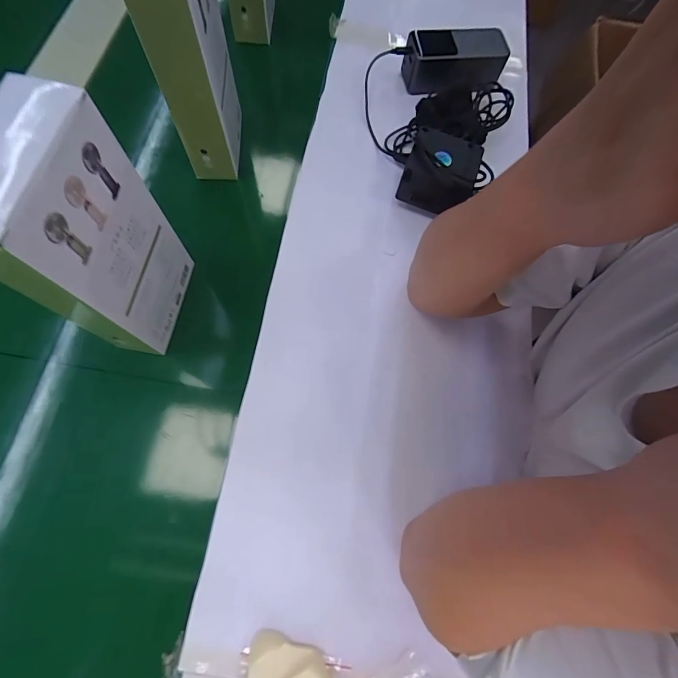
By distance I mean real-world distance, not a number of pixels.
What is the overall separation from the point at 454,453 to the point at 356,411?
0.347 ft

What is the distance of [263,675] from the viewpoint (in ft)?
0.847

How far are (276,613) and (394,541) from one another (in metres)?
0.111

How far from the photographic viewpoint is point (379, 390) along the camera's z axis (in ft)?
1.240

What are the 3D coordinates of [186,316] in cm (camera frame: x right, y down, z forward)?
(-20.0, -2.9, 46.2)

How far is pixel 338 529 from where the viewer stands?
313mm

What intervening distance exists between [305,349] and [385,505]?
172 mm

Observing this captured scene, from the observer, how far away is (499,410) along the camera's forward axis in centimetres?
35.4

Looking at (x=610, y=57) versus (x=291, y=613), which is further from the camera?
(x=610, y=57)

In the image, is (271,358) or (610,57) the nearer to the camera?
(271,358)

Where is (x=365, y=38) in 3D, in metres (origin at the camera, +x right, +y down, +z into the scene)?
(0.039, -0.435, 0.509)

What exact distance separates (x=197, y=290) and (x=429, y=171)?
0.316 meters

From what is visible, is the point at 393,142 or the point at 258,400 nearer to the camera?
the point at 258,400

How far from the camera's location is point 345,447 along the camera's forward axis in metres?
0.356

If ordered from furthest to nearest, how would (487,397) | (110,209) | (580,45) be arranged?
(580,45)
(487,397)
(110,209)

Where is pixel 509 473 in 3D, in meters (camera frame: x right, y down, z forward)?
(0.160, 0.126, 0.329)

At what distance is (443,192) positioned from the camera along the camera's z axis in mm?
384

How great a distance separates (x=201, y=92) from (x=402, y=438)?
15.32 inches

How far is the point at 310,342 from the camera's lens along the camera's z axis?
38.2 cm

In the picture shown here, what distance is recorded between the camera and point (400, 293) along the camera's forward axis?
39.8 centimetres

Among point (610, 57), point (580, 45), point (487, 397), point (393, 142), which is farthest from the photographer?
point (580, 45)

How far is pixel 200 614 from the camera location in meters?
0.274

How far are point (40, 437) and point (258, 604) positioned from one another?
0.255 meters
